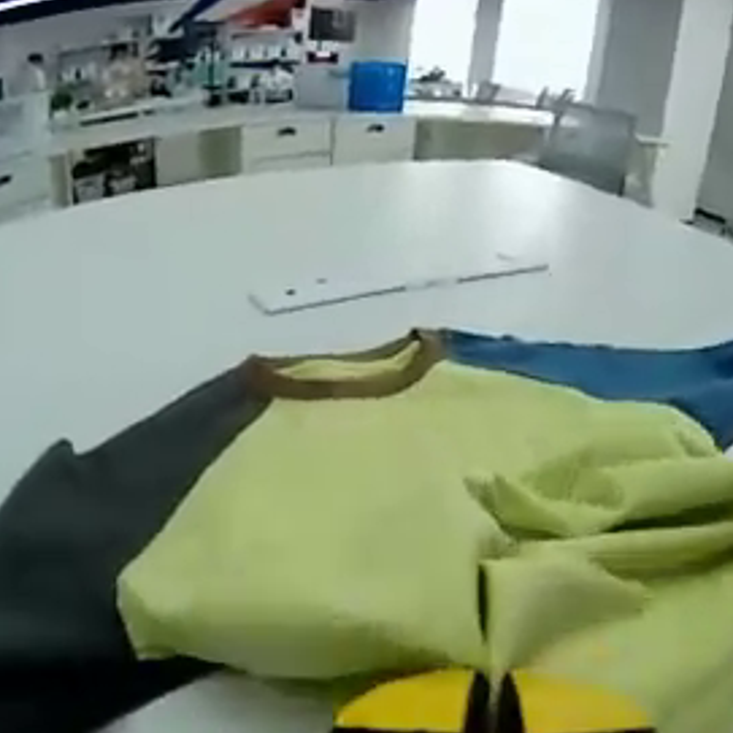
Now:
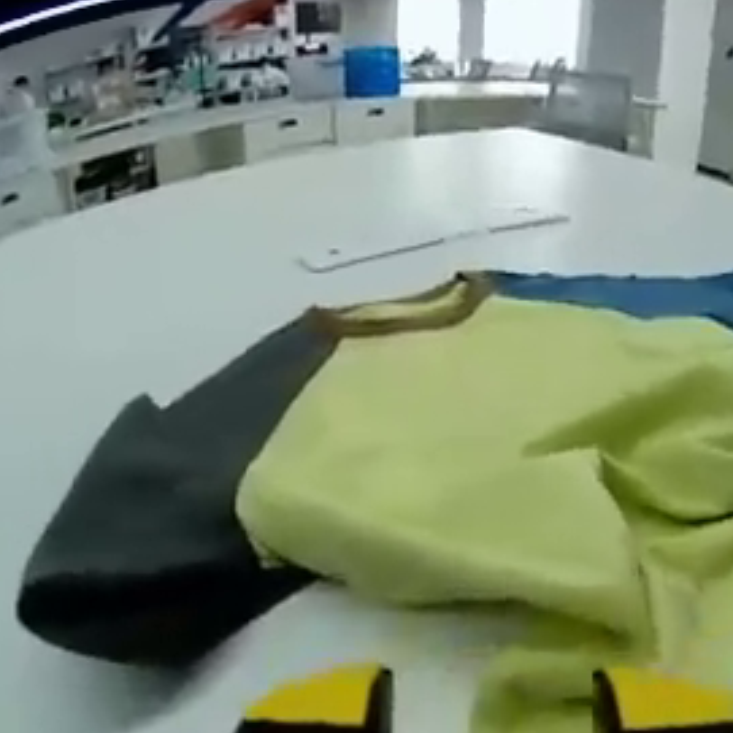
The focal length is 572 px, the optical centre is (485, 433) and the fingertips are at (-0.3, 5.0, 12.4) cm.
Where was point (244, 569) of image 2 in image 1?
[133, 654]
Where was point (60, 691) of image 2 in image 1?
out of view
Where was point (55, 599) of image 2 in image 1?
out of view
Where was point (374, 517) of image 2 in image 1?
[283, 603]
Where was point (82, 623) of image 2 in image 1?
out of view
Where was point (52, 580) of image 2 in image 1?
out of view
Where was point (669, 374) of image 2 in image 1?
[620, 466]
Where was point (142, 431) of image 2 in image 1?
[56, 480]
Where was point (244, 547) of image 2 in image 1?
[124, 637]
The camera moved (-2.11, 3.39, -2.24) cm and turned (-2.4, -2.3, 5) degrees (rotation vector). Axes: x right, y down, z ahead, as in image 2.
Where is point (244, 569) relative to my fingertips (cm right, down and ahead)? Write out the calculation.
In image 1: (133, 654)
Lens distortion: too large to triangulate
Depth by eye: about 19.4 cm
Right of the camera: about -8.9 cm
Down from the camera: about 5.0 cm
From the fingertips = (right, down, depth) - fingertips = (-8.9, 5.0, 19.4) - (-0.3, 5.0, 12.4) = (-8.6, 0.0, 7.0) cm
Would the fingertips close on that exact spot? no
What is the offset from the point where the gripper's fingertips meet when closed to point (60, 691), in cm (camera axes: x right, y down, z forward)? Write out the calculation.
In image 1: out of view, so can't triangulate
Depth by eye: about 15.1 cm
Right of the camera: about -15.6 cm
Down from the camera: about 9.5 cm
From the fingertips = (right, down, depth) - fingertips = (-15.6, 9.5, 15.1) - (-0.3, 5.0, 12.4) = (-15.3, 4.5, 2.7) cm
Would the fingertips close on that exact spot? no
